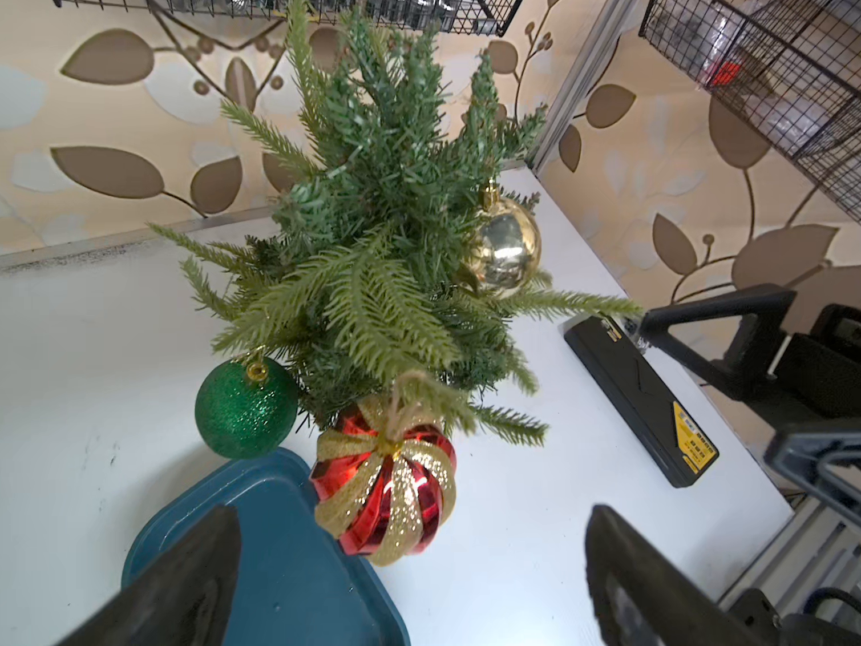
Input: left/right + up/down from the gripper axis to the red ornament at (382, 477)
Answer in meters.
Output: 0.014 left, then 0.047 down
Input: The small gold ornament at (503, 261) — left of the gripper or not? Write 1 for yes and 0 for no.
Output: 0
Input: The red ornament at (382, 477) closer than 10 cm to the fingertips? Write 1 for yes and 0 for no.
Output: 1
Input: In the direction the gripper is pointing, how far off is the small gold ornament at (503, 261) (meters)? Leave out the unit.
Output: 0.149
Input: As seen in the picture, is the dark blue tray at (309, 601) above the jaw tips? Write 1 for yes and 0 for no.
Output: 0
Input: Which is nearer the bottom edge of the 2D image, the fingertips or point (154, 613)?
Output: point (154, 613)
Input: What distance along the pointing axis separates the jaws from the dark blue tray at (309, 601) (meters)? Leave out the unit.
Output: 0.152
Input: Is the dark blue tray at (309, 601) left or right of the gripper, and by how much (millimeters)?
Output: 102 left
